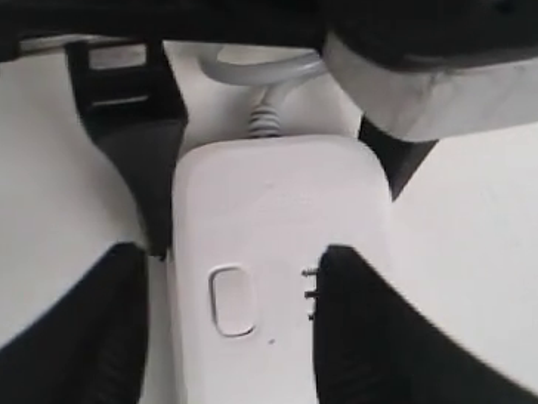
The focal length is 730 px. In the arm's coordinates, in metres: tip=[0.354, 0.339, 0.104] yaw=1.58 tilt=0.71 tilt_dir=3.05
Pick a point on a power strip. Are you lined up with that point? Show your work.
Power strip: pixel (259, 204)
Where the gripper would land, going straight down: (192, 360)
Error right in the picture ≈ 0.019 m
Error up in the picture ≈ 0.047 m
Picture right, in the arm's axes = (cos(yaw), sin(yaw)) = (cos(1.58), sin(1.58)) = (-0.009, 1.000)
Picture up, in the arm's axes = (-sin(yaw), cos(yaw)) = (-1.000, -0.009)
Move = error right × picture right + error up × picture up = 0.019 × (-0.009, 1.000) + 0.047 × (-1.000, -0.009) = (-0.047, 0.019) m
New position = tip + move = (0.354, 0.339) + (-0.047, 0.019) = (0.307, 0.358) m
Length of the move = √((-0.047)² + 0.019²) = 0.051 m
Lined up (within 0.02 m)? 0.051 ≥ 0.02, so no
